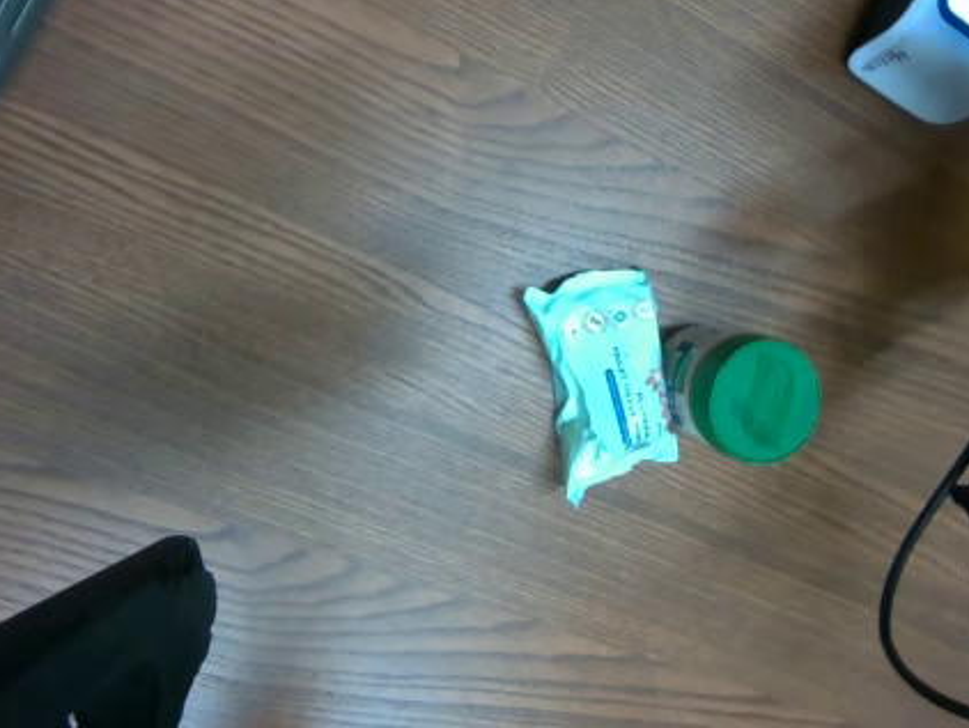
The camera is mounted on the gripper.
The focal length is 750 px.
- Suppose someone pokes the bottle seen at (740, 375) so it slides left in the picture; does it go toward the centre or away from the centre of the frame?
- Toward the centre
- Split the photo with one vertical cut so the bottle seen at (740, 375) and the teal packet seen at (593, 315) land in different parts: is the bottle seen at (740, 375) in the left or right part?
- Right
